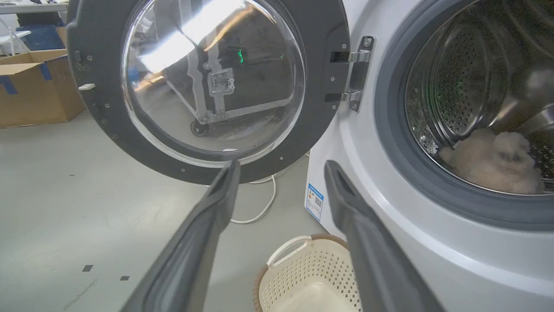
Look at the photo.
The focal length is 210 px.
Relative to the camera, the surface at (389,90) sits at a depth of 37.7cm.
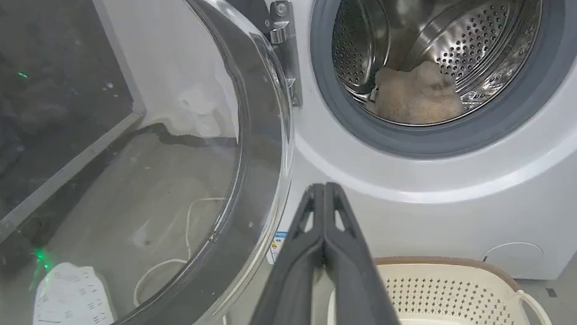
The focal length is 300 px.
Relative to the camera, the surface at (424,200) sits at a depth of 48.8cm.
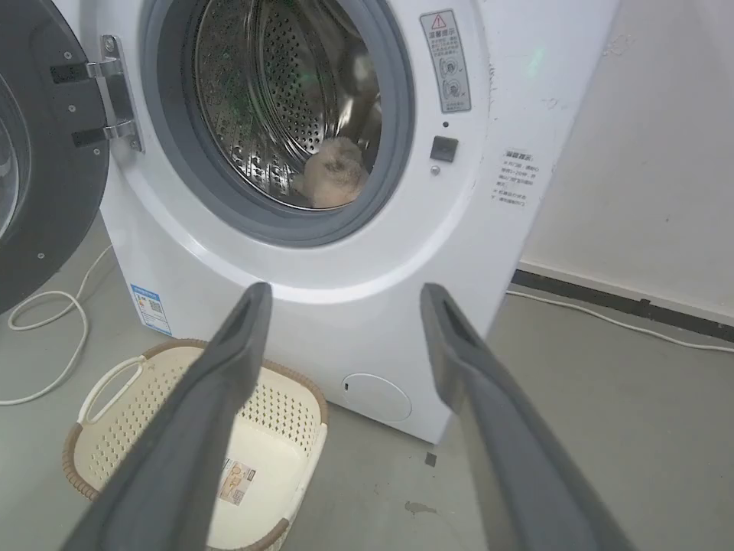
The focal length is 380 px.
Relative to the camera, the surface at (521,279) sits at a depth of 98.4cm.
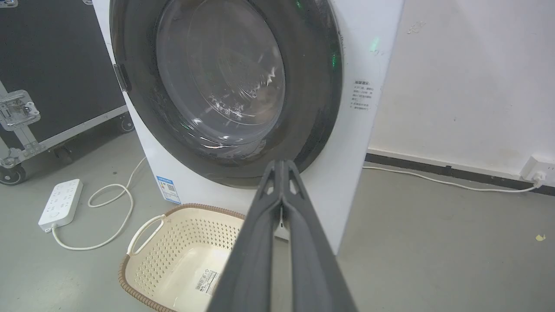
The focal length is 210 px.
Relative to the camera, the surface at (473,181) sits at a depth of 84.5cm.
